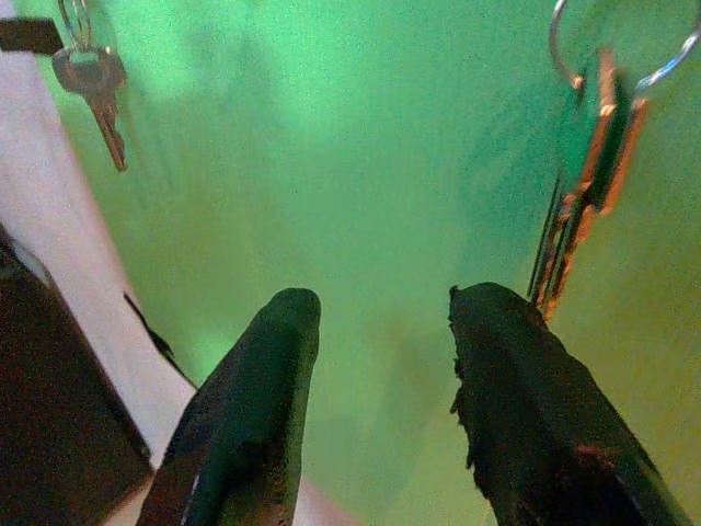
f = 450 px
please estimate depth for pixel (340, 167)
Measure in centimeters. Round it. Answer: 13cm.
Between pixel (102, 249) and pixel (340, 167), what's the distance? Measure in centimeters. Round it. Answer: 28cm.
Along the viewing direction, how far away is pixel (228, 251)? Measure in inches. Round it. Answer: 8in.
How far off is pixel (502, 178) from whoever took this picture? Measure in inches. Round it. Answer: 4in.
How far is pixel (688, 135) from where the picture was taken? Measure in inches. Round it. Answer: 3in.
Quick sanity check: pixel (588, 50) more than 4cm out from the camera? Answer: Yep.
